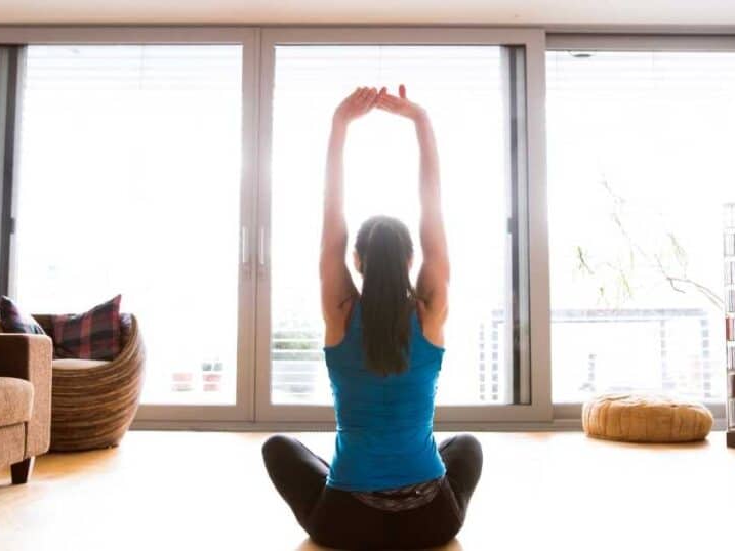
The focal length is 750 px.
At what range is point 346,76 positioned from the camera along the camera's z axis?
498cm

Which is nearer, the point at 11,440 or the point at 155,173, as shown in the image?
the point at 11,440

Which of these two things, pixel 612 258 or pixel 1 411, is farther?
pixel 612 258

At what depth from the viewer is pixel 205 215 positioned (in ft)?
16.0

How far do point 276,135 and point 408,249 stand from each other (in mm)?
3351

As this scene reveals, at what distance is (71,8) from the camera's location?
15.1ft

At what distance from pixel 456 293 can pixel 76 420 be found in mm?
2421

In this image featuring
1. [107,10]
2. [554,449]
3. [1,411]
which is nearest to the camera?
[1,411]

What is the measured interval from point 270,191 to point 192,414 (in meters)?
1.48

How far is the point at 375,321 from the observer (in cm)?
166

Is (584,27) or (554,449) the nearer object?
(554,449)

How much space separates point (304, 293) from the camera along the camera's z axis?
482cm

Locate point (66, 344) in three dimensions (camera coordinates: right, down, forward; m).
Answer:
(-1.64, 0.38, 4.06)

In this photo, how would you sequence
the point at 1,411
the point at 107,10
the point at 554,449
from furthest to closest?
1. the point at 107,10
2. the point at 554,449
3. the point at 1,411

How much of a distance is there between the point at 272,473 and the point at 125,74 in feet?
12.5

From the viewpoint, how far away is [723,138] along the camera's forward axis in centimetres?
506

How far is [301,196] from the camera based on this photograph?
4886 mm

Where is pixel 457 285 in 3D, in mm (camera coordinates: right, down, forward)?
(582, 63, 4885)

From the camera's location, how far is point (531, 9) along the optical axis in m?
4.70

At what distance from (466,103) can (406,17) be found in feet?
2.24

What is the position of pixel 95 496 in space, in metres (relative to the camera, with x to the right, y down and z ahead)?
(-0.96, 0.78, 2.65)

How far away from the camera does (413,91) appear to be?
16.5 ft

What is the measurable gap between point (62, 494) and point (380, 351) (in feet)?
5.40
